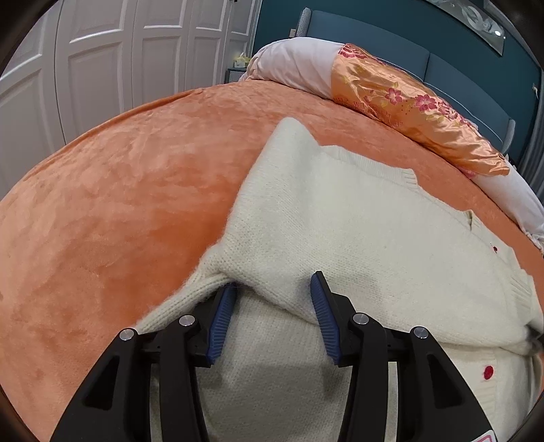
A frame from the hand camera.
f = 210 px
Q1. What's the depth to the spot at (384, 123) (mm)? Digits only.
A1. 581

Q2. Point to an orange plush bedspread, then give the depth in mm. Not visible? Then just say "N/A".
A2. (119, 204), 132mm

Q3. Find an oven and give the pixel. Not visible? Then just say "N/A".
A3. N/A

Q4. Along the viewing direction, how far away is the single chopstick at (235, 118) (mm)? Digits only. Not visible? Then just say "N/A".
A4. N/A

